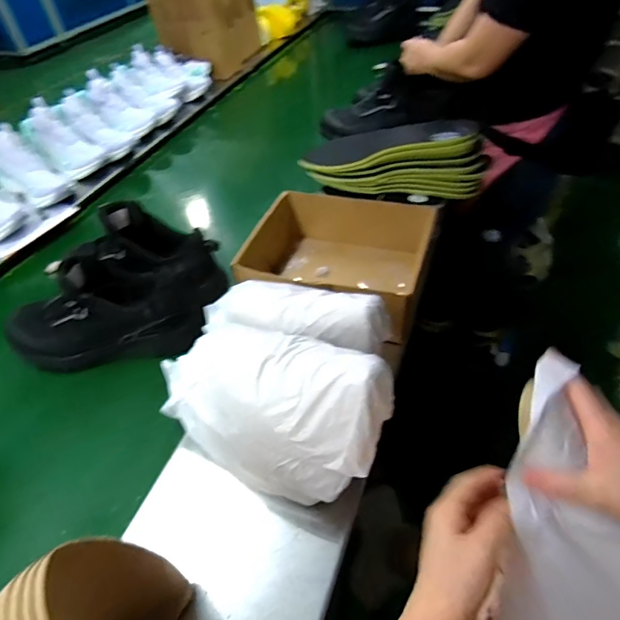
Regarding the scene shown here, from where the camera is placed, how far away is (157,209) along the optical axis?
39.68 inches

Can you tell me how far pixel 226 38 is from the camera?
1.301m

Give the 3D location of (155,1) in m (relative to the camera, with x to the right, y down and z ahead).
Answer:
(-0.455, -0.902, 1.237)

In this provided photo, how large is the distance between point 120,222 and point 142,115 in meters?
0.558

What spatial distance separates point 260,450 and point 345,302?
17.7 centimetres

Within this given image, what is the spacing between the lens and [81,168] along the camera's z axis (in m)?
0.968

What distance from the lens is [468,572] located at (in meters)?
0.303

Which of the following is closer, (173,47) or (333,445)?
(333,445)

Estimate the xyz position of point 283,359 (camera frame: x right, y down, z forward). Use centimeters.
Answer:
(-2.7, 4.9, 40.3)

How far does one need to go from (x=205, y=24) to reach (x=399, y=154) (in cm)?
97.1

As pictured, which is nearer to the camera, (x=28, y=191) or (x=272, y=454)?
(x=272, y=454)

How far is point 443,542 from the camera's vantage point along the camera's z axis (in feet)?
1.056

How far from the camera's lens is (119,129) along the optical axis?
1.041m

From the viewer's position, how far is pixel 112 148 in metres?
0.994

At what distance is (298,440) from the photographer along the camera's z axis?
0.369 metres

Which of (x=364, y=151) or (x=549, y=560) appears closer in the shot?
(x=549, y=560)

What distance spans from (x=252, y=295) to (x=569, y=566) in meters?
0.404

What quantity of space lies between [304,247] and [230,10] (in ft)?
3.199

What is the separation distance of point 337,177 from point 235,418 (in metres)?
0.482

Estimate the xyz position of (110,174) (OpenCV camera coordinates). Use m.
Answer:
(-0.492, -0.332, 1.016)

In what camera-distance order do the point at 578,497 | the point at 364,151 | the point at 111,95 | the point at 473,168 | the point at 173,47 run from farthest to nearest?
the point at 173,47 → the point at 111,95 → the point at 364,151 → the point at 473,168 → the point at 578,497

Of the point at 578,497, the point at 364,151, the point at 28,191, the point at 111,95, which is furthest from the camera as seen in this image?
the point at 111,95

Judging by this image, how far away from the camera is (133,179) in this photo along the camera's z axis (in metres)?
1.049
